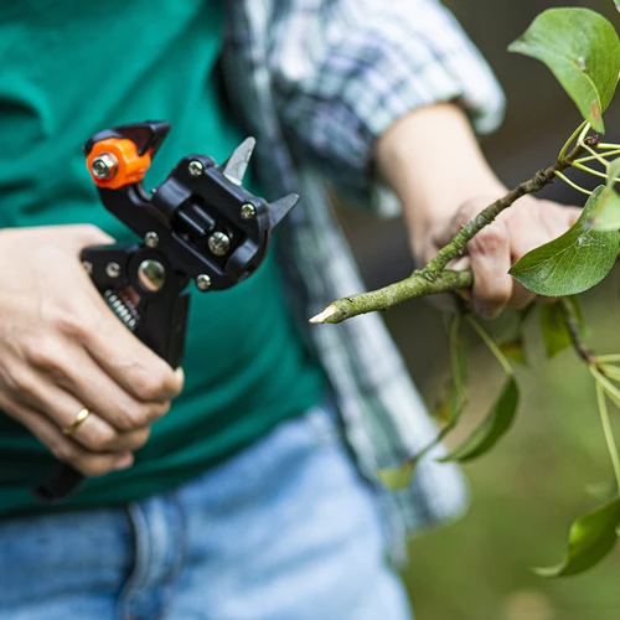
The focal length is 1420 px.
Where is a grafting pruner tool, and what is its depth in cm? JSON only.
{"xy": [172, 241], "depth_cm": 71.5}
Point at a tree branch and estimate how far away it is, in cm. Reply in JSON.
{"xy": [444, 256], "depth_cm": 65.6}
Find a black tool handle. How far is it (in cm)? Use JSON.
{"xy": [161, 347], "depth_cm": 73.5}
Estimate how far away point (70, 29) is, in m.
0.864
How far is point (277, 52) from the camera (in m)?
0.948
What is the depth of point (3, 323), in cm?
72.6
